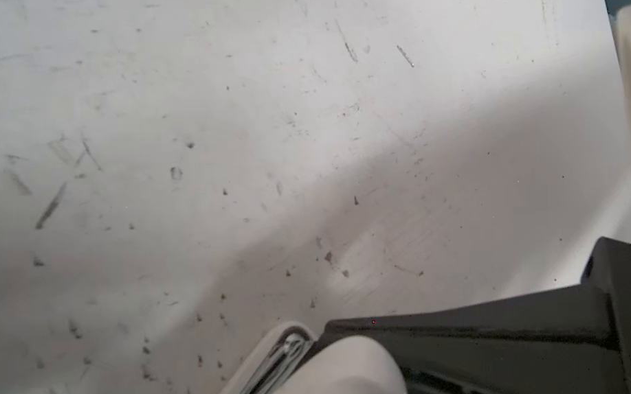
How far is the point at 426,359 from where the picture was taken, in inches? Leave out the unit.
4.5
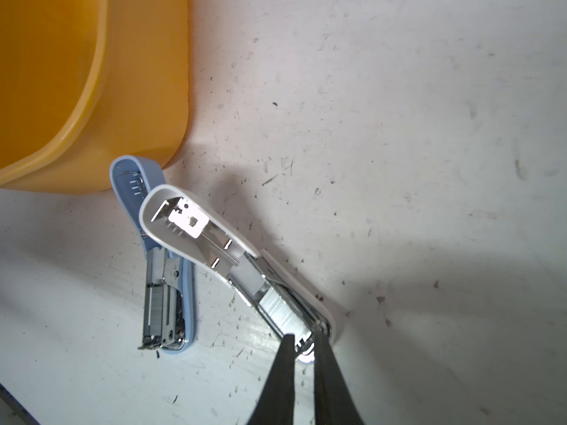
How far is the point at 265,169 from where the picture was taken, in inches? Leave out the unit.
5.8
